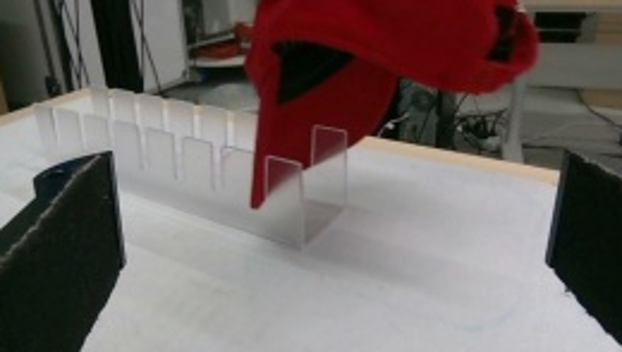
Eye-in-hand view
Q1. Point to the cap.
A1. (x=395, y=3)

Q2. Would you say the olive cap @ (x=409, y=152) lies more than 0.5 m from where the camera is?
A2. No olive cap in view, so I can't say.

